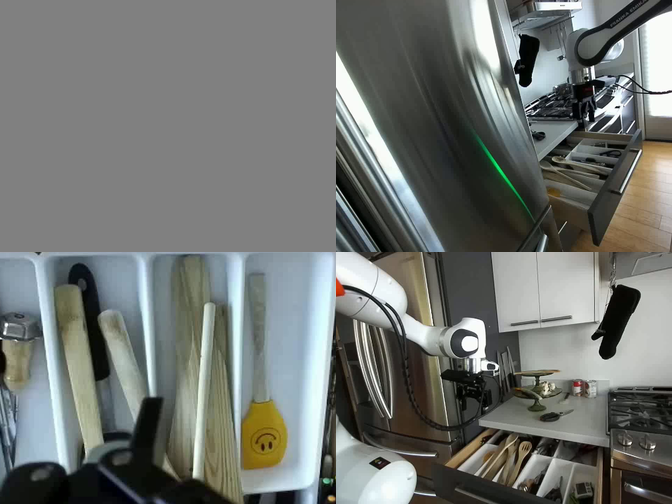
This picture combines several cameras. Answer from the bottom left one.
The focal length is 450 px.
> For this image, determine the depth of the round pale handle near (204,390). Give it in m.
Approx. 0.457 m
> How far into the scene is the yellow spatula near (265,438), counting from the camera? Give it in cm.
Approx. 52.4 cm
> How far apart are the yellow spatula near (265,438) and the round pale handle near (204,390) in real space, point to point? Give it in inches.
Approx. 4.7 in
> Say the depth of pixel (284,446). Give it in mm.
Approx. 533 mm
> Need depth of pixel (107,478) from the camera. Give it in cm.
Approx. 11.1 cm
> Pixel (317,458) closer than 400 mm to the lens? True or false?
False
